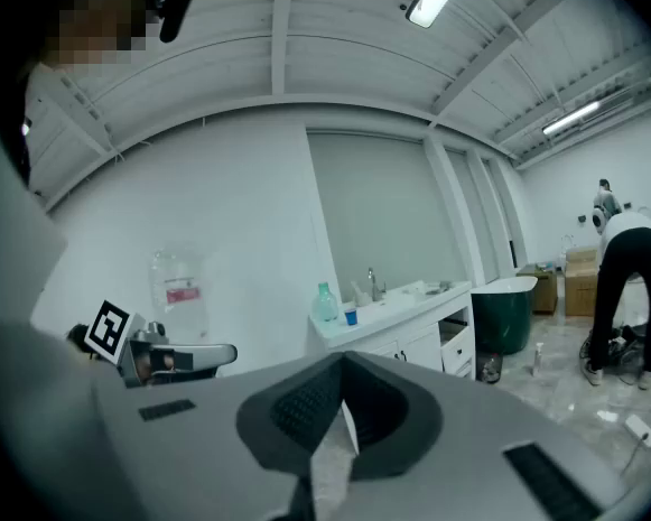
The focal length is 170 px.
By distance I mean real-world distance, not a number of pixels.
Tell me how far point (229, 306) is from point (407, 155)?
8.013 feet

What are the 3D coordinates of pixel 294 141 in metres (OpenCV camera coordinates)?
(-0.295, -1.061, 1.346)

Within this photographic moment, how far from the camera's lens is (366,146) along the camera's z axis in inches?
65.62

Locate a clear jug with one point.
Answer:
(178, 288)

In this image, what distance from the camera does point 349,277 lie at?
1.40 meters

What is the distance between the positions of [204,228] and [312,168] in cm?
96.8

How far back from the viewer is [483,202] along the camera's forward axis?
1.95 m

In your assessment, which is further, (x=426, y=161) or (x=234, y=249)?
(x=426, y=161)

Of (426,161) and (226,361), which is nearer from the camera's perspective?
(226,361)

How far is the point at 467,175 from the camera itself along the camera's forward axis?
2.01 meters

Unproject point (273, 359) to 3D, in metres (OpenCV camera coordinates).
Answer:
(-0.378, 0.698, 1.086)

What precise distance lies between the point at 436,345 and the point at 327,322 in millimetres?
677

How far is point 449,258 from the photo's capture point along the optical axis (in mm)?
1691

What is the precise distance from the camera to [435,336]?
81.1 centimetres

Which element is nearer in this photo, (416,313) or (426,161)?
(416,313)

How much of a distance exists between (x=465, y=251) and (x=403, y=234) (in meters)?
0.88

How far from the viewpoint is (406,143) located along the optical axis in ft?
5.95

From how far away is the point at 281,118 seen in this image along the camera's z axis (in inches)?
53.64
